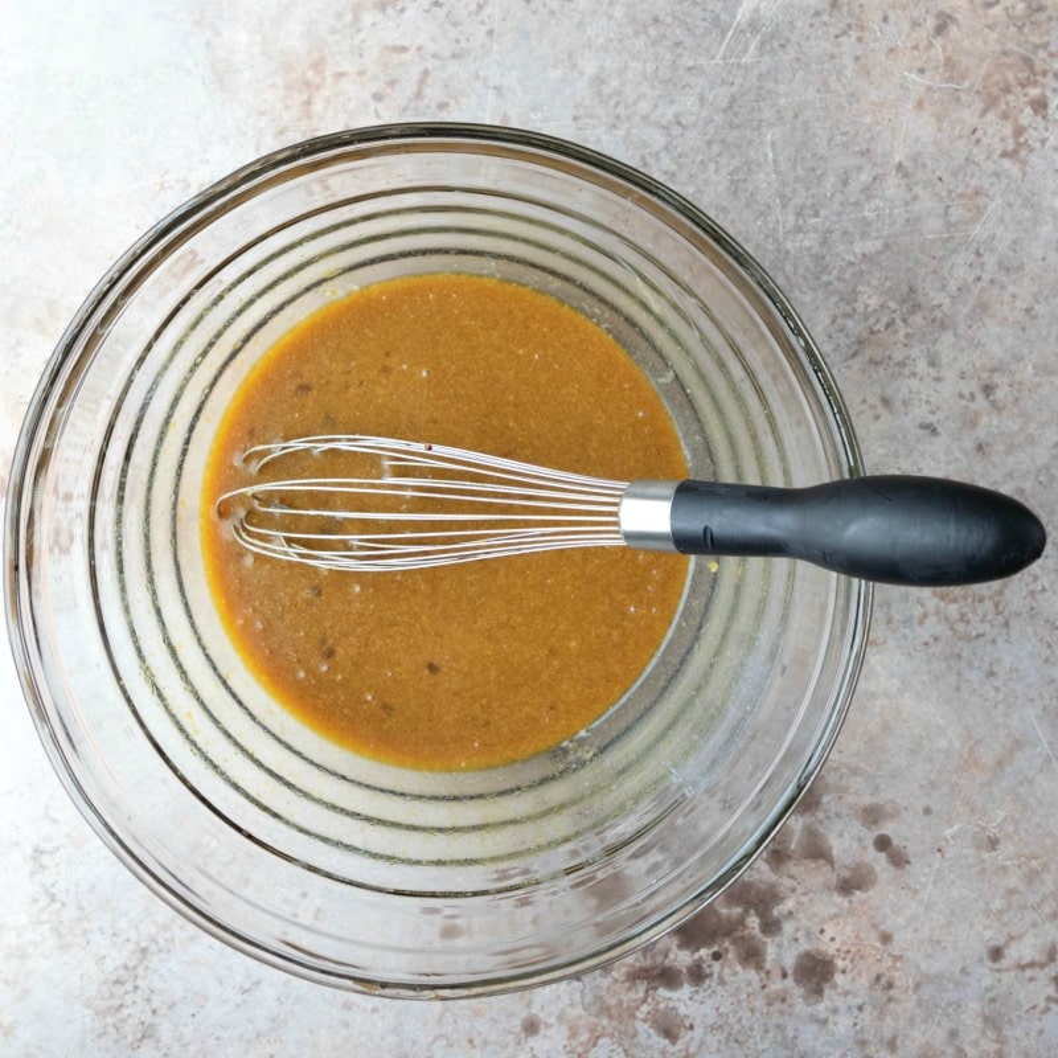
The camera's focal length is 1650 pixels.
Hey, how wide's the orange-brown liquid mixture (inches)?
Around 6.3 inches
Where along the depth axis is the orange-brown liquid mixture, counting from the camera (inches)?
Around 20.9 inches
